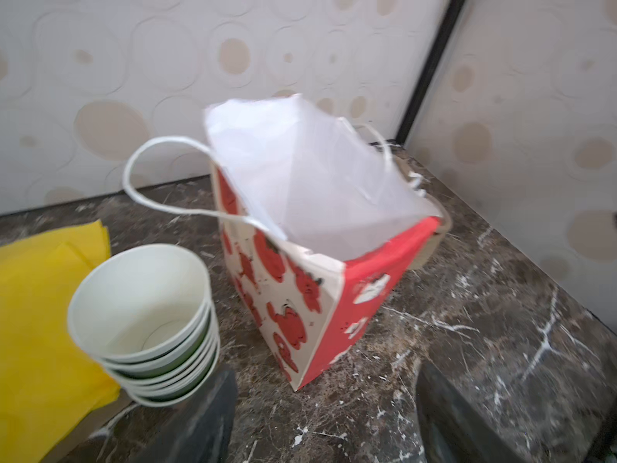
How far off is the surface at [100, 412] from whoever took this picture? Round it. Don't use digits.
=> Thirty centimetres.
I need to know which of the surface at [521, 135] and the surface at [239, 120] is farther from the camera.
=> The surface at [521, 135].
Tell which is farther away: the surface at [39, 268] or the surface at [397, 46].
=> The surface at [397, 46].
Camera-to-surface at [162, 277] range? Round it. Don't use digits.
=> Twenty-five centimetres.
